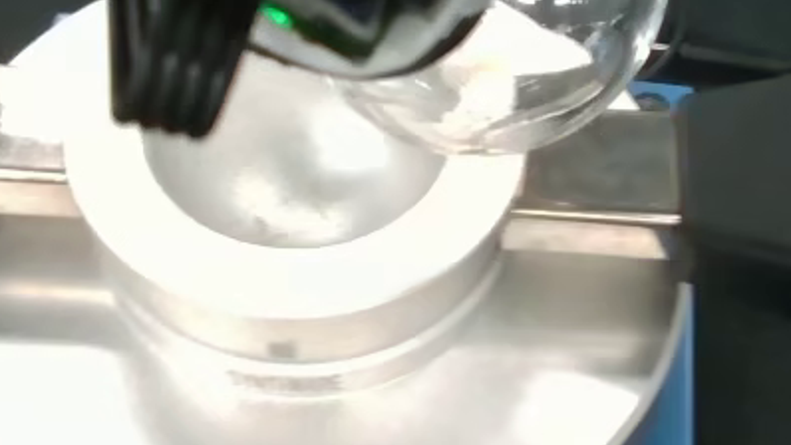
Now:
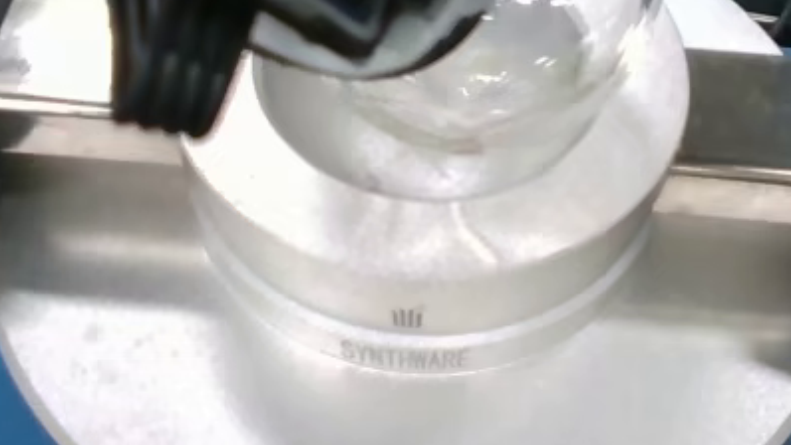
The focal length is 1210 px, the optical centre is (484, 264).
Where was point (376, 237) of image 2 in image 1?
[251, 279]
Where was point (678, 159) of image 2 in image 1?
[517, 204]
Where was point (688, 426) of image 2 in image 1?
[536, 435]
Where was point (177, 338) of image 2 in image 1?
[85, 371]
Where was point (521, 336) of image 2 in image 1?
[387, 361]
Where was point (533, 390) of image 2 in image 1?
[400, 408]
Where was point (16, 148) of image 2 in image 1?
out of view
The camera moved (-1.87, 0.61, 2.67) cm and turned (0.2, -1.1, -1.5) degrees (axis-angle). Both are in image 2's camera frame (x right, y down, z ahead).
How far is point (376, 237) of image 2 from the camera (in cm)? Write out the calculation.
Match in image 1: (251, 279)
Lens distortion: small
Without the rotation = (251, 279) rotated by (-0.2, 1.1, 1.5) degrees = (275, 277)
Shift in x = 275 - 376 = -101 px
Pixels from centre = 275 - 484 = -209 px
Depth = (focal length * move right - pixels from centre * move ahead) / shift = (1210 * (-1.87) - (-209) * 2.67) / (-101) = (-2262.7 - (-558.03)) / (-101) = -1704.67 / (-101) = 16.9 cm
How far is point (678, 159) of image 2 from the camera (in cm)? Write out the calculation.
Match in image 1: (517, 204)
Lens distortion: small
Without the rotation = (517, 204) rotated by (-0.2, 1.1, 1.5) degrees = (542, 209)
Shift in x = 542 - 678 = -136 px
Pixels from centre = 542 - 484 = 58 px
Depth = (focal length * move right - pixels from centre * move ahead) / shift = (1210 * (-1.87) - 58 * 2.67) / (-136) = (-2262.7 - 154.86) / (-136) = -2417.56 / (-136) = 17.8 cm
